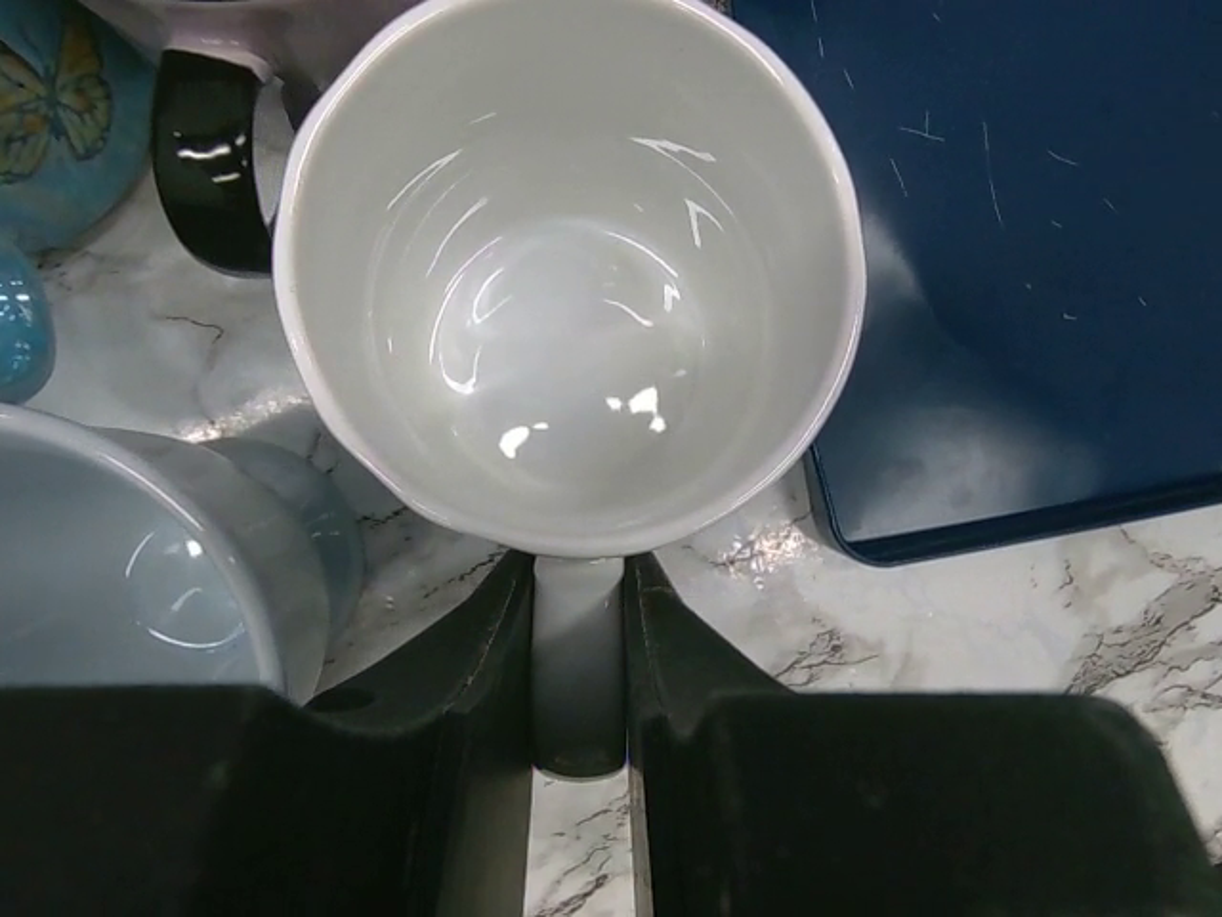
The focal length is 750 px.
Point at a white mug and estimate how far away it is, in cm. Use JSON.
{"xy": [569, 262], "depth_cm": 13.4}
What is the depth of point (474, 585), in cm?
20.4
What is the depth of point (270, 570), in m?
0.119
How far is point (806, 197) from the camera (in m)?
0.116
